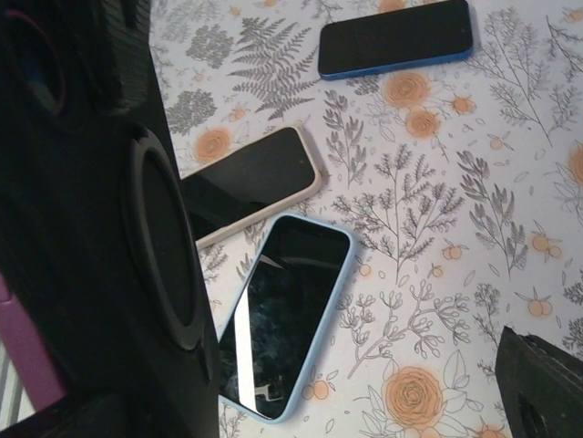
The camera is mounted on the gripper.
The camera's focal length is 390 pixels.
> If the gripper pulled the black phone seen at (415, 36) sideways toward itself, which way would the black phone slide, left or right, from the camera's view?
left
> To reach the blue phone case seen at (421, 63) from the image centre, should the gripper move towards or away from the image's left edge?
away from
